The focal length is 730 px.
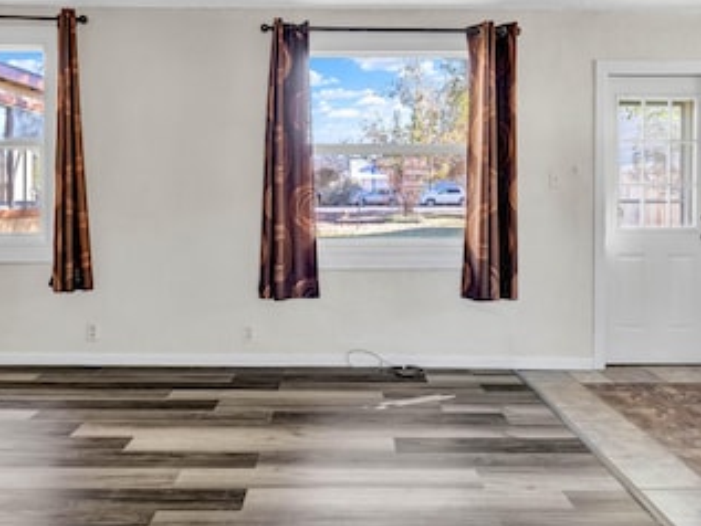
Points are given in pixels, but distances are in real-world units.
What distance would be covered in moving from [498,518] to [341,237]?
8.55ft

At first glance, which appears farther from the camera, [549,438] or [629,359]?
[629,359]

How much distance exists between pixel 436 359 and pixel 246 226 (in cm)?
154

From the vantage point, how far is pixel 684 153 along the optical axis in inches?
194

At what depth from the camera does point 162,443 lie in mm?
3376

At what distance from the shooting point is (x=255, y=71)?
4726 mm

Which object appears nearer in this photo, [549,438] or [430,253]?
[549,438]

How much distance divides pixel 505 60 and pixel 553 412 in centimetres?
222

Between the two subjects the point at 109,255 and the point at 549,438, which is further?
the point at 109,255

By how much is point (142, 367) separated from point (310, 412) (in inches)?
59.0

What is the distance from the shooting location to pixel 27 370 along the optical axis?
15.6 feet

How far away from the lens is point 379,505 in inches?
107

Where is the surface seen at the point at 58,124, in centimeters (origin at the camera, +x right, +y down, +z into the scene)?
(-189, -90, 462)

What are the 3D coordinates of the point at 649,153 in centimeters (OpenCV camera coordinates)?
(205, -76, 494)

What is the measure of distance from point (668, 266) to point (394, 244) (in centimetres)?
188

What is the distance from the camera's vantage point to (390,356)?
4904 mm

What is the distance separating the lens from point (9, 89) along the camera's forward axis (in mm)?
4845

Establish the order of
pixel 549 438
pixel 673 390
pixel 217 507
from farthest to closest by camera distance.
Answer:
pixel 673 390 > pixel 549 438 > pixel 217 507

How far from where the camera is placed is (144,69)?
472cm

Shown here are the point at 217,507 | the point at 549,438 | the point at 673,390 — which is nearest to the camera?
the point at 217,507

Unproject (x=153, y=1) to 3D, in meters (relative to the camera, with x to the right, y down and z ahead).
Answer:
(-1.27, -1.69, 4.55)

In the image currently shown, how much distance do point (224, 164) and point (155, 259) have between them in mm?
777

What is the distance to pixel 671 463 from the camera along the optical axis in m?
3.17
